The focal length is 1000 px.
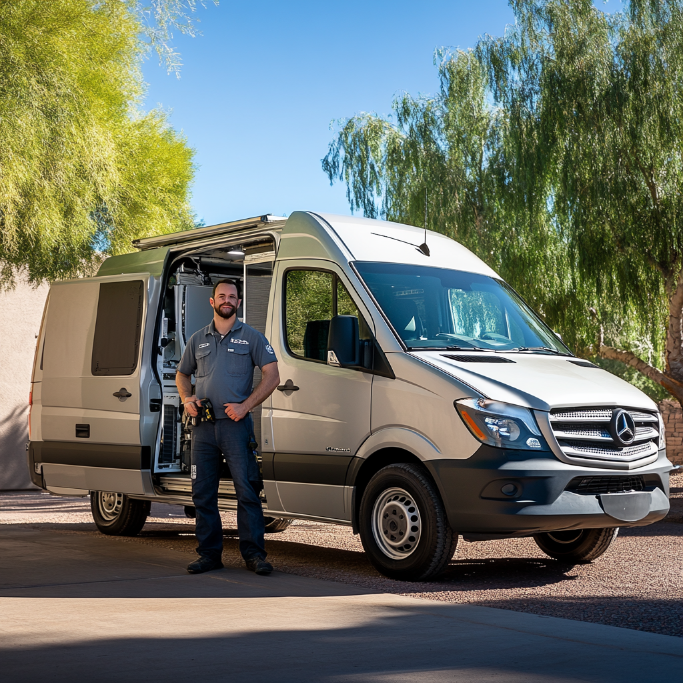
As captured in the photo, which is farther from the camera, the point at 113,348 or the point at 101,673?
the point at 113,348

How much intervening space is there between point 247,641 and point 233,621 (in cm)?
54

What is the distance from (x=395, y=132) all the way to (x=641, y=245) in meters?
7.42

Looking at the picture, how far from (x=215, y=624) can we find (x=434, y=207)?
14854mm

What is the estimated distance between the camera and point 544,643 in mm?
5395

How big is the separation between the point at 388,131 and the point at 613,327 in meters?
6.66

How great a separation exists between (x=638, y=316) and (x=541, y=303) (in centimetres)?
202

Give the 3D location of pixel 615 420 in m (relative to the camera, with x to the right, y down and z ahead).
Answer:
(1.99, 0.57, 7.25)

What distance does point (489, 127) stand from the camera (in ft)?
64.5

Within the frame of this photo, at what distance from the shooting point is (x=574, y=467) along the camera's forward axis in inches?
275

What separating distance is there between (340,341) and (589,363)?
88.8 inches

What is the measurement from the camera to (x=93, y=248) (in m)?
15.7

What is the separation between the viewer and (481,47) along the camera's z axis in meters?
18.9

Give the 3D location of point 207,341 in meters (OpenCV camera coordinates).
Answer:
(-1.05, 0.00, 7.84)

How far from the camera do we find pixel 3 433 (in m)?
18.1

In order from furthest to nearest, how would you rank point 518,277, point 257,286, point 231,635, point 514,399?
1. point 518,277
2. point 257,286
3. point 514,399
4. point 231,635

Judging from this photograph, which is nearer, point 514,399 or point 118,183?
point 514,399

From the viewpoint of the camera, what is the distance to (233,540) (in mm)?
10398

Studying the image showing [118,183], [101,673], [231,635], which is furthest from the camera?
[118,183]

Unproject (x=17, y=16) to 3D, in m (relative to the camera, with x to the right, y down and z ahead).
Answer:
(-4.11, -4.12, 12.66)

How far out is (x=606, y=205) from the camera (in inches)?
635

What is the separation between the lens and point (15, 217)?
1301cm

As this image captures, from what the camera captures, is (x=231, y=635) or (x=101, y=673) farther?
(x=231, y=635)
